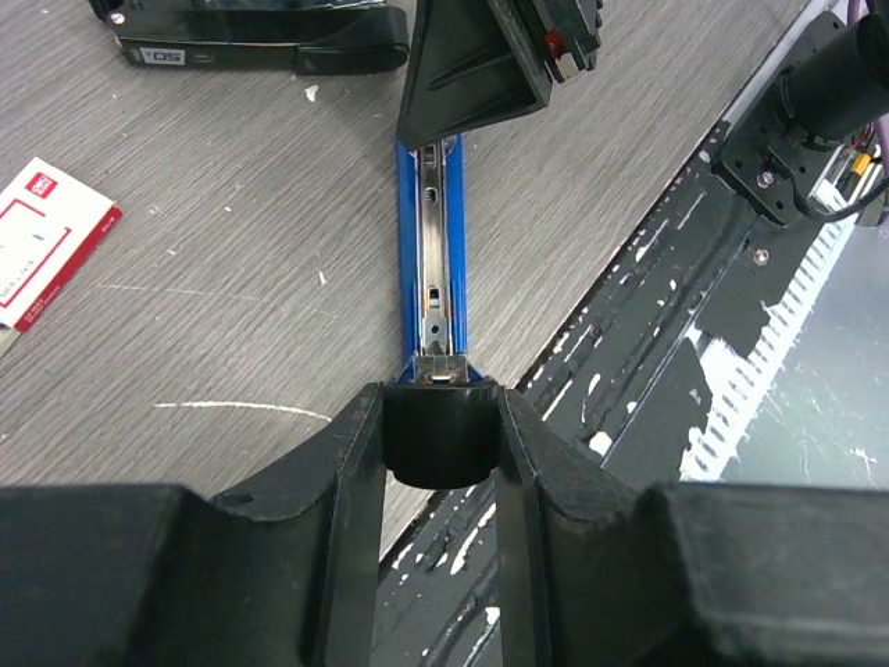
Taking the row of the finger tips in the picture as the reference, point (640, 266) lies above it.
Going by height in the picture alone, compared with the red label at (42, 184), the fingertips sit lower.
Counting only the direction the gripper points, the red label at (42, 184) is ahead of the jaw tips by 0.12 metres.
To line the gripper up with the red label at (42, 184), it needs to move 0.18 metres to the left.
